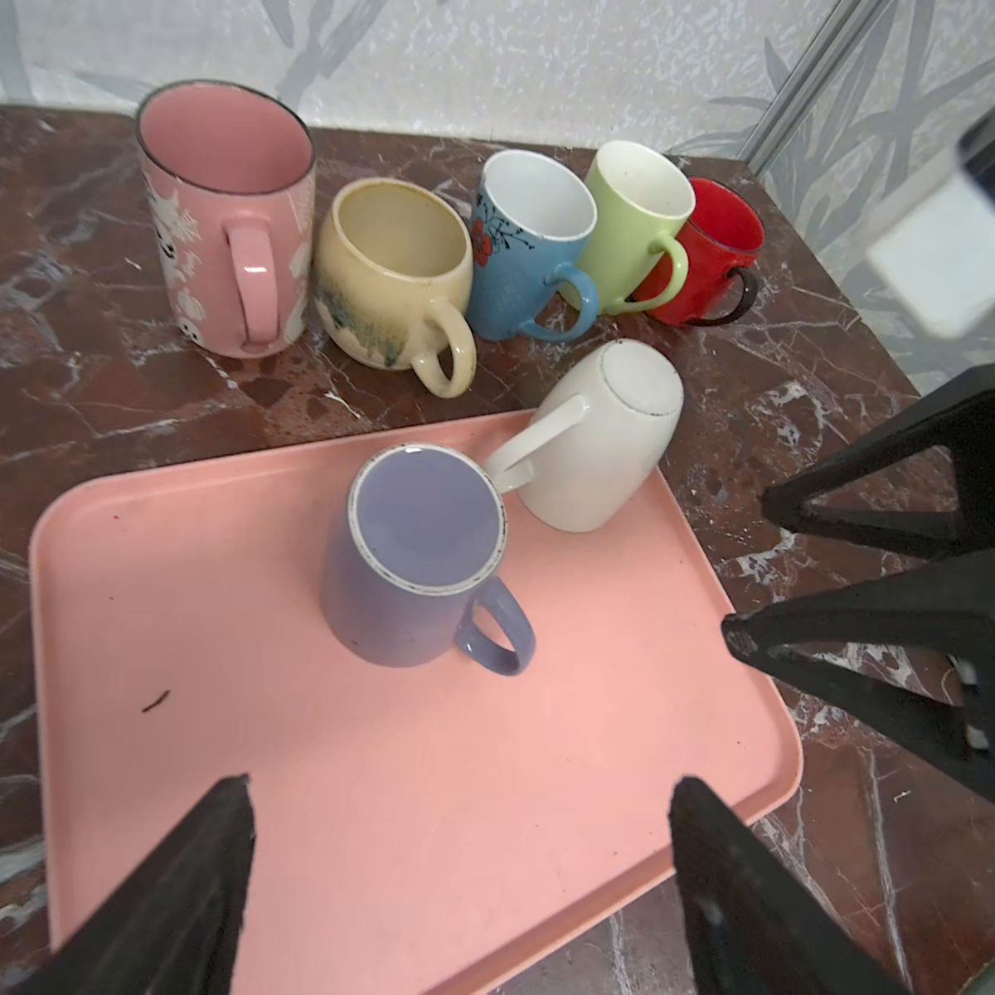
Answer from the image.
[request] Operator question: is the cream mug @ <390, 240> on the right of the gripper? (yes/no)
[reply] No.
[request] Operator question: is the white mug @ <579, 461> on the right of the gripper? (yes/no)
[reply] Yes.
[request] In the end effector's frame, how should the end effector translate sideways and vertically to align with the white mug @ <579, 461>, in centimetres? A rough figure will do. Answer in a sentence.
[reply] Aligning the claw with the white mug @ <579, 461> in the tool frame takes 7 centimetres right and 4 centimetres down.
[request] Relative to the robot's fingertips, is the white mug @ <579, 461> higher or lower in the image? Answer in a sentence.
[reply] In the image, the white mug @ <579, 461> appears higher than the robot's fingertips.
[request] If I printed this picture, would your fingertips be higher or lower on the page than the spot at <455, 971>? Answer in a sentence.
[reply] In the picture, the fingertips appear higher than the spot at <455, 971>.
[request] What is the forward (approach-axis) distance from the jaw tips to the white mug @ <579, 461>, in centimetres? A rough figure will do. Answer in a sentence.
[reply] Only counting the approach direction, the white mug @ <579, 461> is forward of the fingertip plane by 24 centimetres.
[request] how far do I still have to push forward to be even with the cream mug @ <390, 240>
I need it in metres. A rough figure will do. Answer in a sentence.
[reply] Projected onto the approach axis, the distance from the fingertips to the cream mug @ <390, 240> comes to 0.35 metres.
